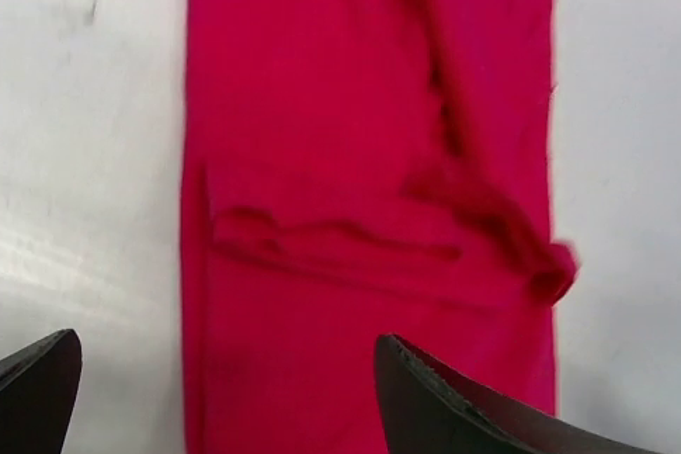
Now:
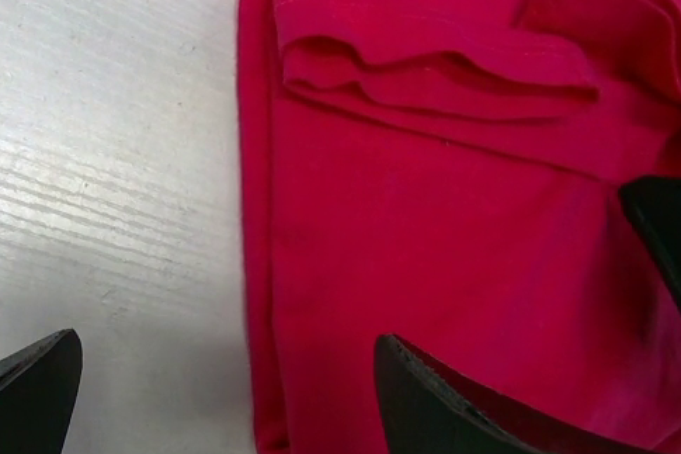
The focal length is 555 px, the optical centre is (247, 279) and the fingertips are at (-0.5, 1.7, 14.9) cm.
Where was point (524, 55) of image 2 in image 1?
[407, 220]
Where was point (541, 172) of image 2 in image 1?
[427, 305]
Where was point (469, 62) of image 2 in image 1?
[362, 229]
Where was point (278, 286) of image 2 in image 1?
[210, 403]
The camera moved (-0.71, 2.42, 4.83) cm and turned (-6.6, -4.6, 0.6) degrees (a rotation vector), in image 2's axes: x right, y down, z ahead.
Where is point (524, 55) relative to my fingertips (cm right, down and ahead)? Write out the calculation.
Same point in image 1: (407, 220)
Lens distortion: small
With the camera's turn undone = (407, 220) rotated by (6.6, 4.6, -0.6) degrees = (459, 150)
Shift in y = 150 - 55 = 95 px
Pixels from centre = 150 - 279 = -129 px
Depth = (focal length × move down - pixels from centre × move ahead) / shift = (555 × 2.42 - (-129) × 4.83) / 95 = (1343.1 - (-623.07)) / 95 = 1966.17 / 95 = 20.7 cm
Right of the camera ≈ 10.6 cm
Down from the camera ≈ -8.4 cm
Offset = (right, down, depth) - fingertips = (10.6, -8.4, 20.7) - (-0.5, 1.7, 14.9) = (11.1, -10.1, 5.8) cm
Between the fingers? no
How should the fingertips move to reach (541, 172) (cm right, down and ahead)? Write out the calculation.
Same point in image 1: (427, 305)
Lens distortion: small
With the camera's turn undone = (427, 305) rotated by (6.6, 4.6, -0.6) degrees = (478, 239)
Shift in y = 239 - 172 = 67 px
Pixels from centre = 239 - 279 = -40 px
Depth = (focal length × move down - pixels from centre × move ahead) / shift = (555 × 2.42 - (-40) × 4.83) / 67 = (1343.1 - (-193.2)) / 67 = 1536.3 / 67 = 22.9 cm
Right of the camera = (x - centre x) × depth / focal length = (541 - 247) × 22.9 / 555 = 12.1 cm
Down from the camera = (y - centre y) × depth / focal length = (172 - 279) × 22.9 / 555 = -4.4 cm
Offset = (right, down, depth) - fingertips = (12.1, -4.4, 22.9) - (-0.5, 1.7, 14.9) = (12.6, -6.1, 8.0) cm
Between the fingers? no
